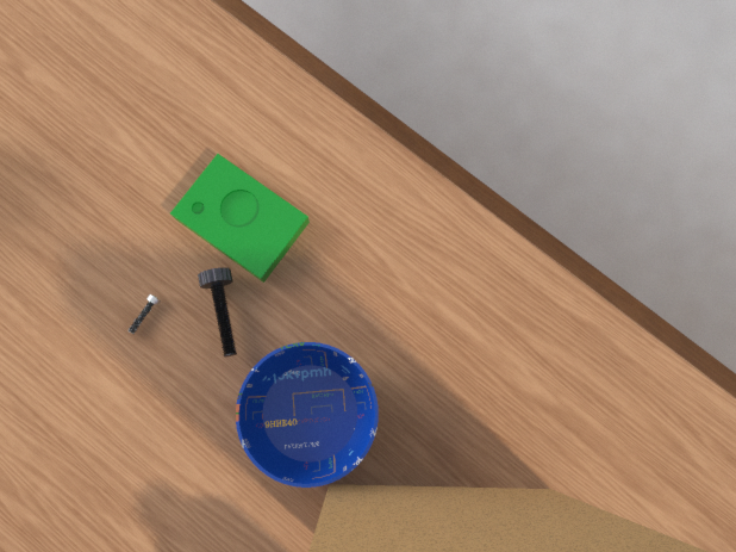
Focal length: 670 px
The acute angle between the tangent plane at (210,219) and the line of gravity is 90 degrees.
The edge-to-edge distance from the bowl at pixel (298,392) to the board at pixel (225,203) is 0.057 metres.
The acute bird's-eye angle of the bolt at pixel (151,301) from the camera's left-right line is 58 degrees.
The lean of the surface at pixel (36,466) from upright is 90 degrees.
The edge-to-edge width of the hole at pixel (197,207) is 0.009 metres.
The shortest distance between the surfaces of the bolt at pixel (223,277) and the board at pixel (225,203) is 0.007 metres.
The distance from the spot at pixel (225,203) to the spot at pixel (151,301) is 0.090 metres.
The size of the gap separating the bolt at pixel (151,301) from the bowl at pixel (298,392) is 0.094 metres.
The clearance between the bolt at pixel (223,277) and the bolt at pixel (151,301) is 0.032 metres.
